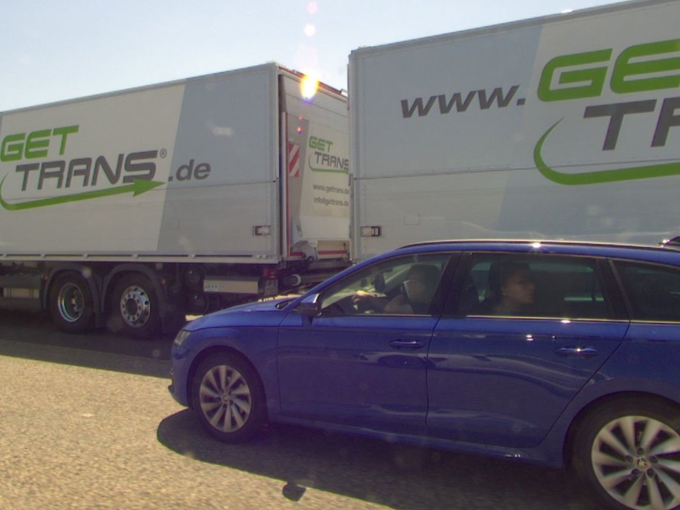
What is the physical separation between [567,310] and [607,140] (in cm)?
329

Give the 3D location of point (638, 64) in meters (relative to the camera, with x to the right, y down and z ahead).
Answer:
(2.80, -1.74, 6.22)

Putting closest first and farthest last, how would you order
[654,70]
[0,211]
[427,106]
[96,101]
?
1. [654,70]
2. [427,106]
3. [96,101]
4. [0,211]

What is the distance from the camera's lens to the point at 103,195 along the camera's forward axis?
9.37 m

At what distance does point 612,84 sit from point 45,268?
9.61m

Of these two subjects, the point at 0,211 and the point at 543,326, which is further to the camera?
the point at 0,211

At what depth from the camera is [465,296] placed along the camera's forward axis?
4010 mm

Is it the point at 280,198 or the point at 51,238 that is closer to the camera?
the point at 280,198

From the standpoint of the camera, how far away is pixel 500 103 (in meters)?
6.77

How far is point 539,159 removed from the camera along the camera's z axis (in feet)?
21.7

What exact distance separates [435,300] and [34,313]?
10441 mm

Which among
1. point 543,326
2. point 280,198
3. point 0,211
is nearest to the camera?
point 543,326

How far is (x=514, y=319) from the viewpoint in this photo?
3909 millimetres

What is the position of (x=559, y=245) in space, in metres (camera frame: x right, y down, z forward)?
(1.34, -0.06, 4.05)

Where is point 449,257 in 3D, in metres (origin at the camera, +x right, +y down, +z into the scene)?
(0.70, 0.01, 4.17)

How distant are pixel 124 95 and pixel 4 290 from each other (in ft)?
20.2

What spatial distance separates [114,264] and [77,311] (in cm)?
93

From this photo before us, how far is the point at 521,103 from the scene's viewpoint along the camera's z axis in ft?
21.9

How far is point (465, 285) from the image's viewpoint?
4.01 m

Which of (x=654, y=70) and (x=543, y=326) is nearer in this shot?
(x=543, y=326)

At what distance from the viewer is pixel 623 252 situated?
3809 millimetres

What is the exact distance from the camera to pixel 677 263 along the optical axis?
12.0 feet

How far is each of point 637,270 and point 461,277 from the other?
952 millimetres
